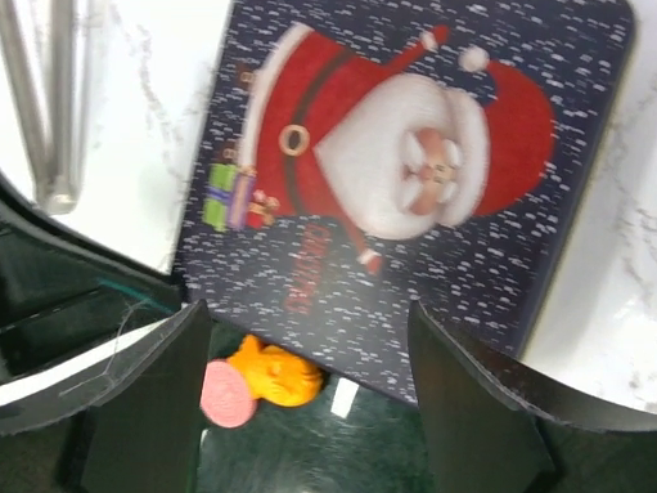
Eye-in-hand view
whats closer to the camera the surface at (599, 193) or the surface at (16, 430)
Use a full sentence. Of the surface at (599, 193) and the surface at (16, 430), nearest the camera position is the surface at (16, 430).
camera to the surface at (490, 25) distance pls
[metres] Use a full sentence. The range from the camera to the surface at (490, 25) is 0.182 metres.
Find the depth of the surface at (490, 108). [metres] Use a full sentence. The surface at (490, 108) is at a depth of 0.184 metres.
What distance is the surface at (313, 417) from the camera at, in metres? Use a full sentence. In camera coordinates, the surface at (313, 417) has a depth of 0.300 metres.
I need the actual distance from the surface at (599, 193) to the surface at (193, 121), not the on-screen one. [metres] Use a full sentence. The distance from the surface at (599, 193) to the surface at (193, 121) is 0.240 metres.
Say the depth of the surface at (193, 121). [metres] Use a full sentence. The surface at (193, 121) is at a depth of 0.328 metres.
